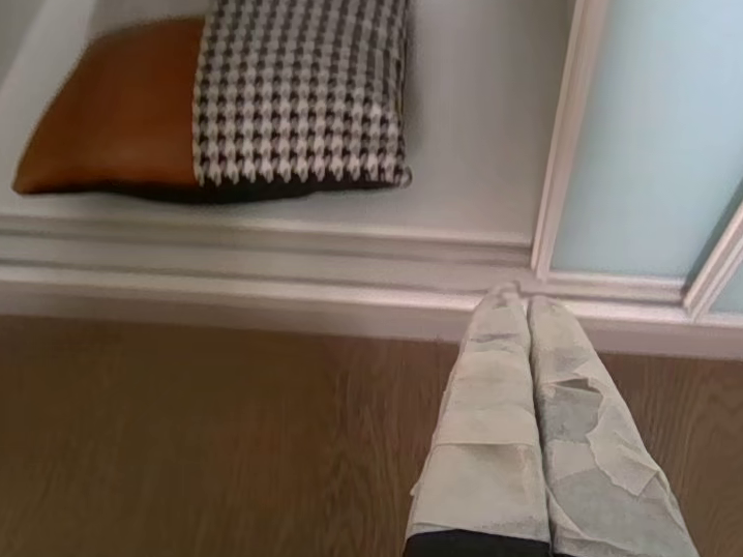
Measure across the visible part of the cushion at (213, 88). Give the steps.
Physical size: about 39.3 cm
Edges: (61, 88), (403, 88)
Apparent size = 403 - 61 = 342 px
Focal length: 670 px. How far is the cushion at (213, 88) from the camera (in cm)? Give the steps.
Distance = focal length * physical size / apparent size = 670 * 39.3 / 342 = 77.0 cm
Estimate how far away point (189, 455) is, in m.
0.776
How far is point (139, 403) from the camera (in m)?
0.800
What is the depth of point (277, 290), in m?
0.791
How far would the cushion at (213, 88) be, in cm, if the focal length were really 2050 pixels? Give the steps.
Distance = focal length * physical size / apparent size = 2050 * 39.3 / 342 = 235.6 cm
